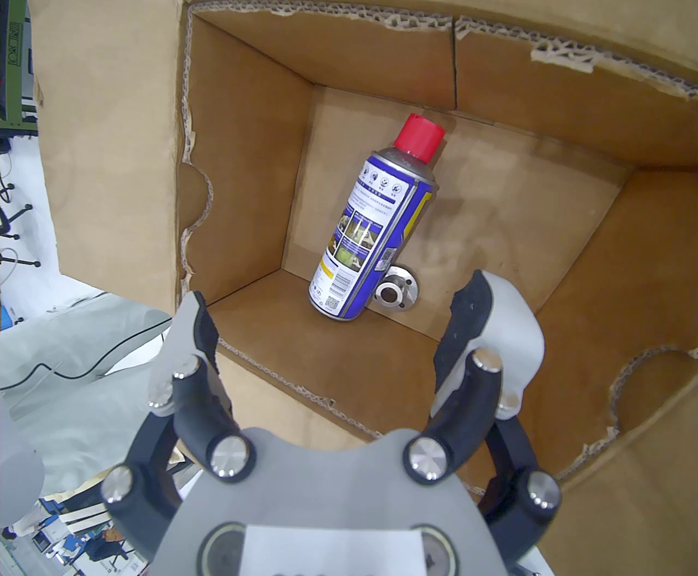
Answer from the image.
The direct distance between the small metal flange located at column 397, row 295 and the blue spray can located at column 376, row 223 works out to 0.097 m.
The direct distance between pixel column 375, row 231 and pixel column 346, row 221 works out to 0.029 m.
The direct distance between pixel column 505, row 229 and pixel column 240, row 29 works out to 0.252 m.
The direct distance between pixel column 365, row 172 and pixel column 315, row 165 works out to 0.096 m.
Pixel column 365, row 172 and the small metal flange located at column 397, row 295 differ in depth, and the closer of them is pixel column 365, row 172.
